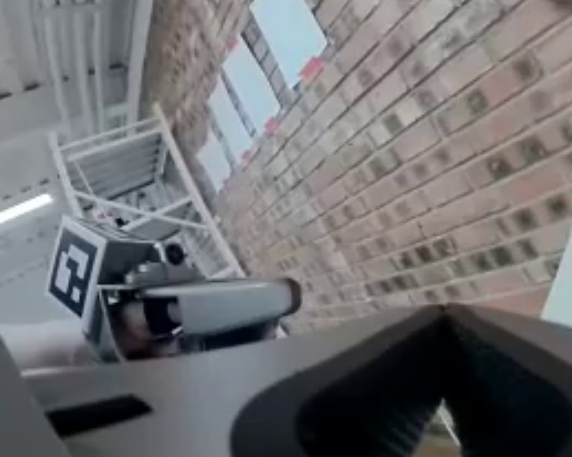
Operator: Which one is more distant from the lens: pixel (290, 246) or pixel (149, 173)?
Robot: pixel (149, 173)
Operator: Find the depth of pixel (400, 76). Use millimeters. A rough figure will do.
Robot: 582 mm
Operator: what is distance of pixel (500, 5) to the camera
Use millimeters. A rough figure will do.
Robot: 356 mm
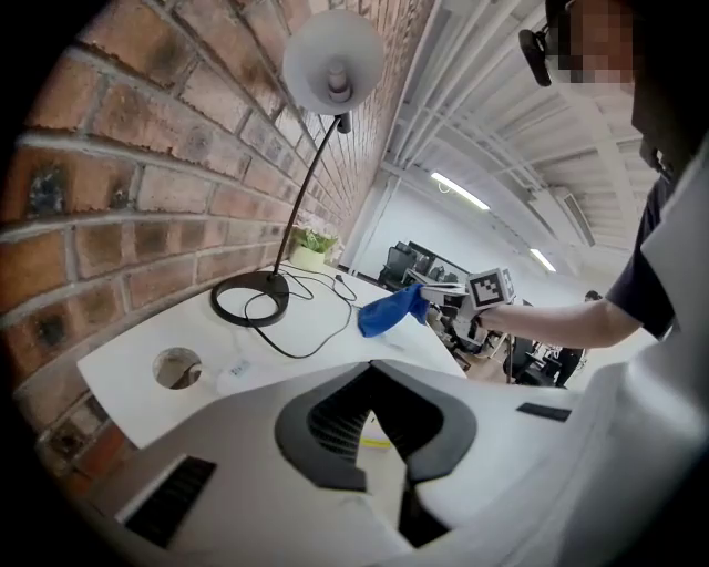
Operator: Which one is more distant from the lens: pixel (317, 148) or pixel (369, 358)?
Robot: pixel (317, 148)
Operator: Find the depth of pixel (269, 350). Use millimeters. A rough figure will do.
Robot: 207 mm
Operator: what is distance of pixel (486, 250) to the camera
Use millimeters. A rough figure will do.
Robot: 3786 mm
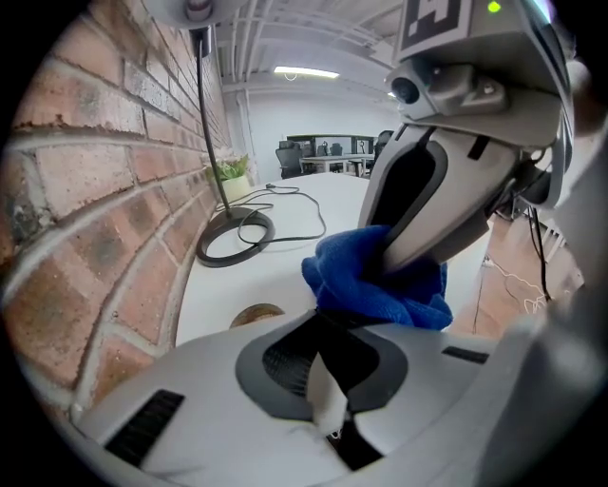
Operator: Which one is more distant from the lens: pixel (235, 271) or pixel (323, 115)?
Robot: pixel (323, 115)
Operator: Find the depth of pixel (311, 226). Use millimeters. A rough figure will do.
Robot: 257 mm
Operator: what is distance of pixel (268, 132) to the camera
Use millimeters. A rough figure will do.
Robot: 2861 mm
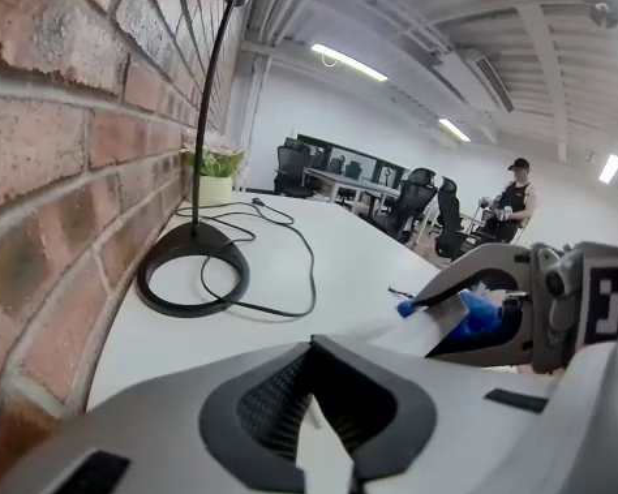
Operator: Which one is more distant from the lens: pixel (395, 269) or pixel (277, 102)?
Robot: pixel (277, 102)
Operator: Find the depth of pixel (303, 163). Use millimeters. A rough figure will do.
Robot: 2971 mm
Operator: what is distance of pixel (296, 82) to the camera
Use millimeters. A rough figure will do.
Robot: 2919 mm
